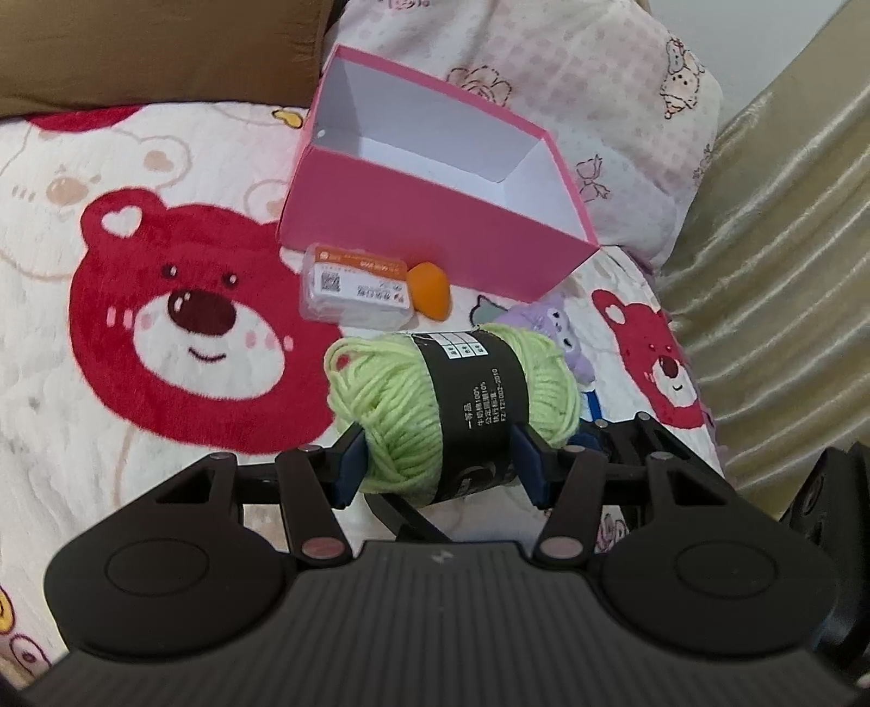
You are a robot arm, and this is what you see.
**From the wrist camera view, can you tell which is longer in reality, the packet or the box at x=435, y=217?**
box

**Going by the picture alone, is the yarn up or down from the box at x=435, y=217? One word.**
down

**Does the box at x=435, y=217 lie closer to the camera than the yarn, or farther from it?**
farther

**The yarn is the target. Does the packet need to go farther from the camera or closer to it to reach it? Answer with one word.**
closer

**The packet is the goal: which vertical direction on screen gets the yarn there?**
up

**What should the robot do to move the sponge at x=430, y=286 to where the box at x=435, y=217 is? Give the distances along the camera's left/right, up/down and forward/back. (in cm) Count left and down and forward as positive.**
(-0.4, -5.2, -3.1)

